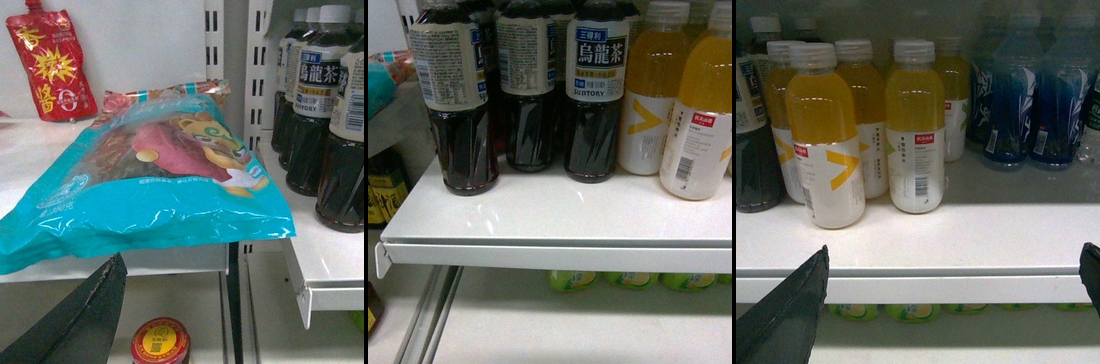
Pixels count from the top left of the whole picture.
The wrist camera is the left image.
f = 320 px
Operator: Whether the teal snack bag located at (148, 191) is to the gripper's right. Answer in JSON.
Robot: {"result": false}
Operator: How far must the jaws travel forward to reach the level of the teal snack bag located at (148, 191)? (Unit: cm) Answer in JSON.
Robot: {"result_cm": 12.9}
